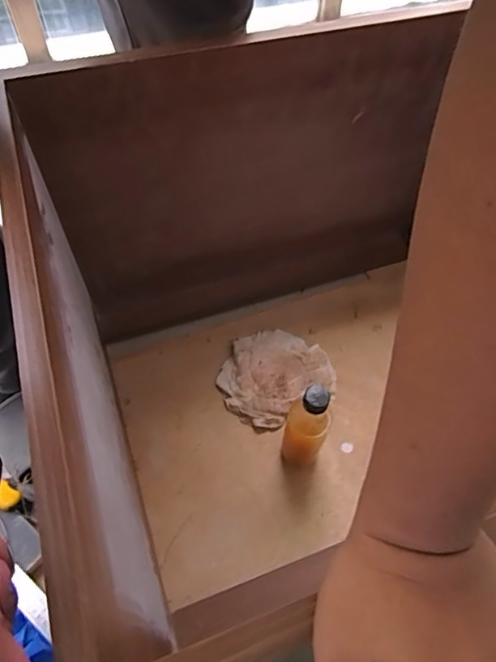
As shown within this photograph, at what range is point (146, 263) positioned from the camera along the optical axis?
29.50 inches

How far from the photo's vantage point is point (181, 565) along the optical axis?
0.623 meters

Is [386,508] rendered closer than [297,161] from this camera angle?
Yes

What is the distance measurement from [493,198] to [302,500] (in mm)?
588

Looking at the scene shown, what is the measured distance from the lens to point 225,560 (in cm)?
62.8

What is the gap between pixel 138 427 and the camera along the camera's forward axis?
719 mm

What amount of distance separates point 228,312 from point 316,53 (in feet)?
1.414

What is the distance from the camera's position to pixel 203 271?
79.7cm

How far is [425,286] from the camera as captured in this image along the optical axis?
0.189 metres

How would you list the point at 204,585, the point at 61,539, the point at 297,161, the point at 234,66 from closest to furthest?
the point at 61,539, the point at 234,66, the point at 204,585, the point at 297,161

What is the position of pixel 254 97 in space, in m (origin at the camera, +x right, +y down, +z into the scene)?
(0.008, -0.286, 0.586)

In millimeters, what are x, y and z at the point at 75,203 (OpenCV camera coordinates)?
(-217, -161, 603)

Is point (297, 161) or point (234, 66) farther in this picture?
point (297, 161)

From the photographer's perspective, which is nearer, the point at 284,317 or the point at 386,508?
the point at 386,508

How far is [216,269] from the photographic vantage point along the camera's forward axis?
801 millimetres

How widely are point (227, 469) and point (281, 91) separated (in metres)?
0.512

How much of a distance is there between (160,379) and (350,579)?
58.4 centimetres

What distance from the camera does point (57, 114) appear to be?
52.1 cm

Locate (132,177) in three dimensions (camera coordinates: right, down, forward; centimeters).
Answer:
(-14.8, -19.7, 61.4)

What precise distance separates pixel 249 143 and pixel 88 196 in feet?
0.726

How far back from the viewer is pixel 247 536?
646 mm

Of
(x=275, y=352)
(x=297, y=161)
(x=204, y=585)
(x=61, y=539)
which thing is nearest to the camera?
(x=61, y=539)
